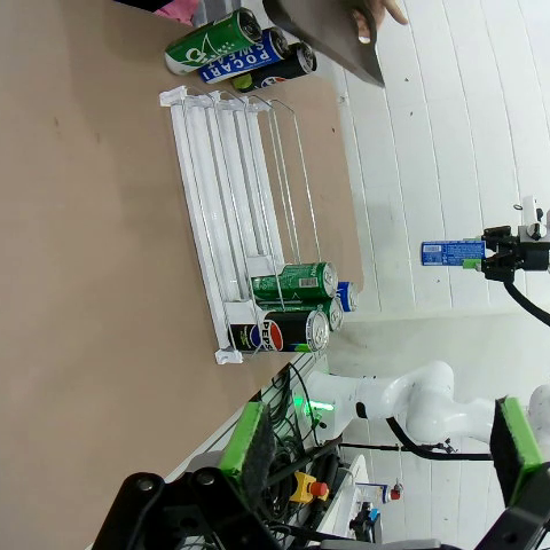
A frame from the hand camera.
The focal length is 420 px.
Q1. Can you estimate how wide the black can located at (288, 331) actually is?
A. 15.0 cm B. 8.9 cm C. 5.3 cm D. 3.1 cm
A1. C

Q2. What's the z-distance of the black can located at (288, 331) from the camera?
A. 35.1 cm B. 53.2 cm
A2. B

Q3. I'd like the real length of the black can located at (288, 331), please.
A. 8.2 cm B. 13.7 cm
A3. B

